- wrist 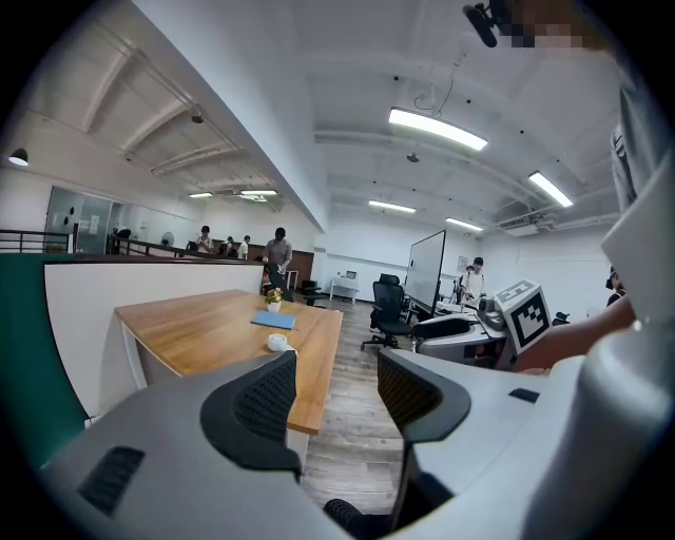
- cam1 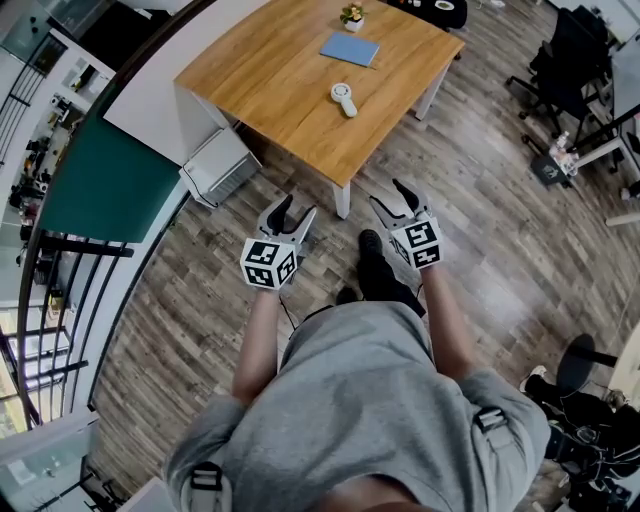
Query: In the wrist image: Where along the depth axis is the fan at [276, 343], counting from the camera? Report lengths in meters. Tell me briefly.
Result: Depth: 0.53 metres.
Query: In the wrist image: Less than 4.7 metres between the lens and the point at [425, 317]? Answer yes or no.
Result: yes
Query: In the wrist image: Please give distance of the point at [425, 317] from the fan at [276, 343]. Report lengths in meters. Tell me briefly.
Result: ~2.38 metres
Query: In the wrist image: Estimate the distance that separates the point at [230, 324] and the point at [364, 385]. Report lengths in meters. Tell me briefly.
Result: roughly 1.39 metres
